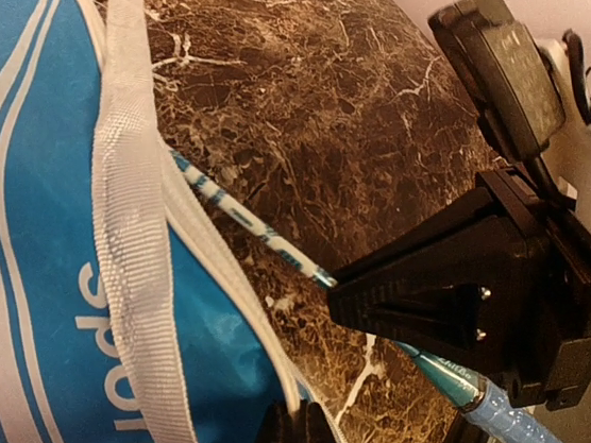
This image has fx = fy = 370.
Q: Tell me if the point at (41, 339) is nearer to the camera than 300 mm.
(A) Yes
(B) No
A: A
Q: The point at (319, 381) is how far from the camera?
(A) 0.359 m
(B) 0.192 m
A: B
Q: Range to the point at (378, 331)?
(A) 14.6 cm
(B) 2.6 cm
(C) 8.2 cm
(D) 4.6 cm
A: A
